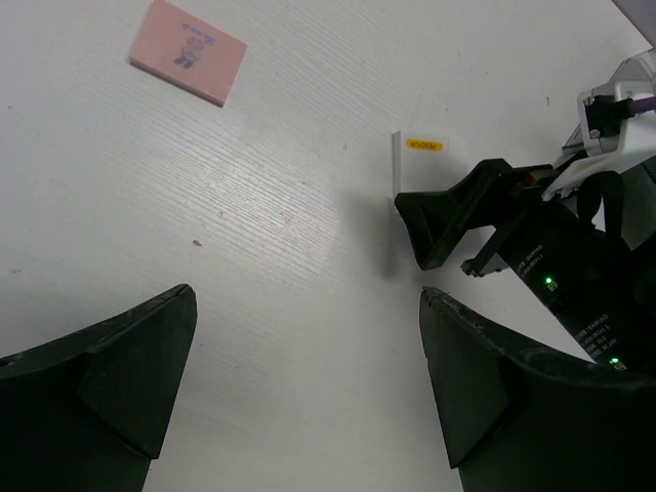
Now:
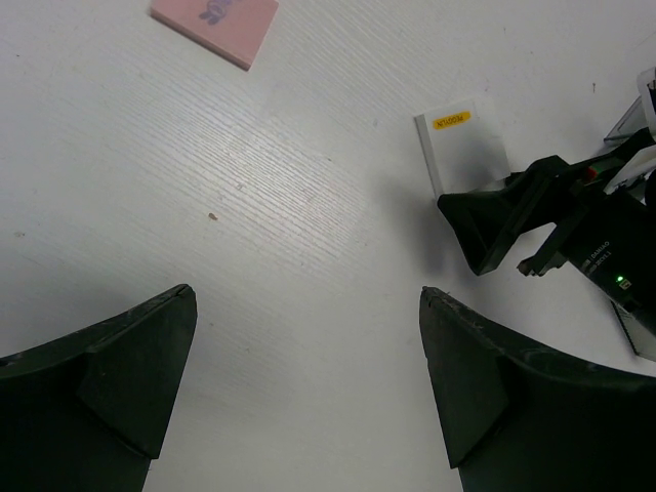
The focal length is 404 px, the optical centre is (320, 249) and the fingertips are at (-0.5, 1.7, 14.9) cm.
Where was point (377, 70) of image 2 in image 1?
[343, 98]
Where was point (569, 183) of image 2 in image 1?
[510, 185]
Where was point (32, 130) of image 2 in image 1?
[24, 174]
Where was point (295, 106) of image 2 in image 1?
[268, 136]
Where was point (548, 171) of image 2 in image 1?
[492, 170]
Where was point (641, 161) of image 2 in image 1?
[574, 171]
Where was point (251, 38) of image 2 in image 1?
[224, 77]
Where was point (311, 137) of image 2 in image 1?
[285, 164]
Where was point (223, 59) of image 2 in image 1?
[199, 98]
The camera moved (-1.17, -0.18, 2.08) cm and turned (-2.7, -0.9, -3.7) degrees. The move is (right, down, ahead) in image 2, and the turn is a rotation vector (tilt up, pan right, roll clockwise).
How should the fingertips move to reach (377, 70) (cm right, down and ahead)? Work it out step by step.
In image 1: (343, 98)
Lens distortion: small
Without the rotation = (343, 98) rotated by (2.7, 0.9, 3.7) degrees = (360, 78)
Shift in x = 360 - 377 = -17 px
Pixels from centre = 360 - 320 = 40 px
Depth = (focal length × move right - pixels from centre × move ahead) / shift = (404 × (-1.17) - 40 × 2.08) / (-17) = (-472.68 - 83.2) / (-17) = -555.88 / (-17) = 32.7 cm
Right of the camera ≈ 4.7 cm
Down from the camera ≈ -14.7 cm
Offset = (right, down, depth) - fingertips = (4.7, -14.7, 32.7) - (-0.5, 1.7, 14.9) = (5.2, -16.4, 17.8) cm
Would the fingertips close on that exact spot? no
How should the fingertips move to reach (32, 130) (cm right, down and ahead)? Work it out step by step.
In image 1: (24, 174)
Lens distortion: small
Without the rotation = (24, 174) rotated by (2.7, 0.9, 3.7) degrees = (37, 136)
Shift in y = 136 - 130 = 6 px, too small to triangulate
Estimated depth ≈ 25.3 cm
Right of the camera ≈ -18.3 cm
Down from the camera ≈ -7.6 cm
Offset = (right, down, depth) - fingertips = (-18.3, -7.6, 25.3) - (-0.5, 1.7, 14.9) = (-17.8, -9.3, 10.4) cm
Would the fingertips close on that exact spot? no
